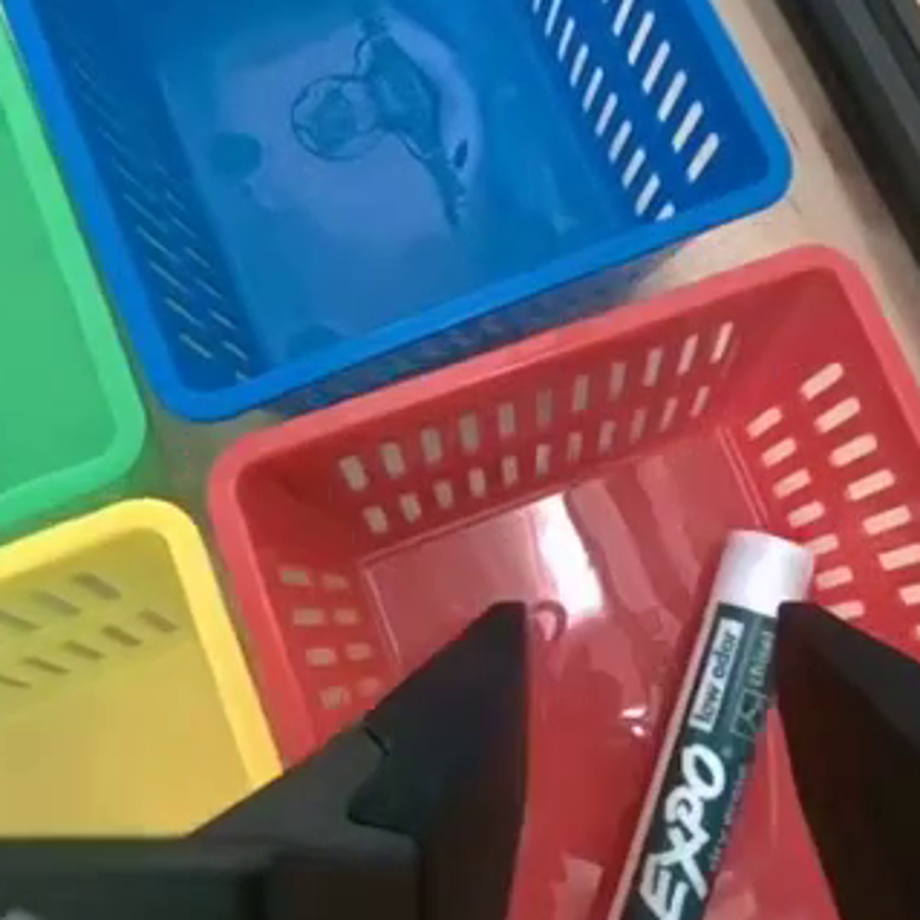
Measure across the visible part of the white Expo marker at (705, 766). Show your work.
Physical span ≈ 1.6 cm
Opposite edges: (665, 754), (744, 779)
Apparent span = √((744 − 665)² + (779 − 754)²) = 83 px
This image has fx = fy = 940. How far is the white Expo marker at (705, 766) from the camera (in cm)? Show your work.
Depth = focal length × physical span ÷ apparent span = 940 × 1.6 ÷ 83 = 18.1 cm
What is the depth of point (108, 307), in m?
0.15
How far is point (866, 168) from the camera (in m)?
0.23
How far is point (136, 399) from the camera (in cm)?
14.3
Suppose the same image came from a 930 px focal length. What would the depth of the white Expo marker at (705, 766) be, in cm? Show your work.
Depth = focal length × physical span ÷ apparent span = 930 × 1.6 ÷ 83 = 17.9 cm
